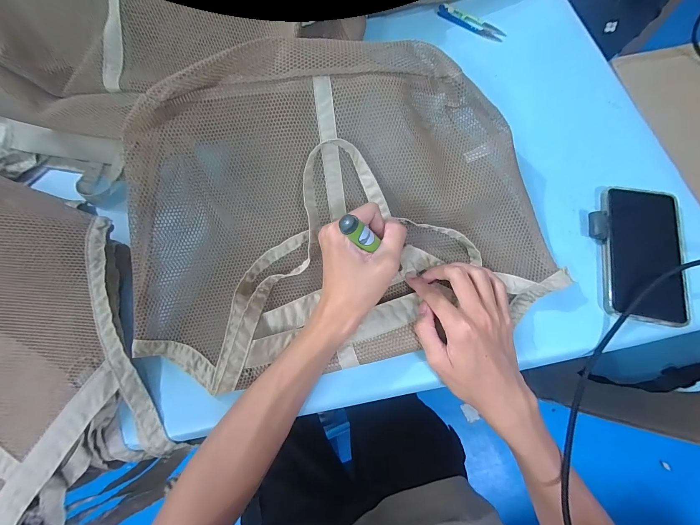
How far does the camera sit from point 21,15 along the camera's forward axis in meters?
0.37

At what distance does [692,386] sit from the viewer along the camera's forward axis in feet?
1.37

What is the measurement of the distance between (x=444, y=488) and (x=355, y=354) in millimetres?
303

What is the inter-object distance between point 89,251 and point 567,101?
66.7 cm

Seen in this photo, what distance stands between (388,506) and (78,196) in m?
0.64

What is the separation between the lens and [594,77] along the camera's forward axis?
0.44 metres

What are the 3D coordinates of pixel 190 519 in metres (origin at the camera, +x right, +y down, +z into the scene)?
(-0.133, 0.215, 0.249)

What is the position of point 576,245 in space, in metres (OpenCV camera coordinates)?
(0.281, -0.021, 0.370)

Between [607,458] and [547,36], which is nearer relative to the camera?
[547,36]

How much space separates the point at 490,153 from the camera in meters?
0.37

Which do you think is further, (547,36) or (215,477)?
(547,36)

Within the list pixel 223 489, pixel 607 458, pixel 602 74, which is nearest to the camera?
pixel 223 489

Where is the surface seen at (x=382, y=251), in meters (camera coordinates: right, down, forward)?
(0.031, -0.011, 0.284)

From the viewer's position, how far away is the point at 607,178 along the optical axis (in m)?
0.39

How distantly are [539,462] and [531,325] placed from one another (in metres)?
0.13

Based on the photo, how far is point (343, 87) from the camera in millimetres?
342

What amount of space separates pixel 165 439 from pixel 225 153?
0.33 metres

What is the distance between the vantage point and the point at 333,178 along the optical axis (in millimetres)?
362

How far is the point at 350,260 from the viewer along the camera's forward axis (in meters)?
0.28

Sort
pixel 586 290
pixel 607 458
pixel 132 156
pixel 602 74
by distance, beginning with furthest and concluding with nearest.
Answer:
pixel 607 458 → pixel 602 74 → pixel 586 290 → pixel 132 156

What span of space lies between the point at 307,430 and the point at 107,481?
0.31 m

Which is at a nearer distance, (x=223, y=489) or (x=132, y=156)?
(x=223, y=489)

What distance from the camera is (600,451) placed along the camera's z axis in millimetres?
993
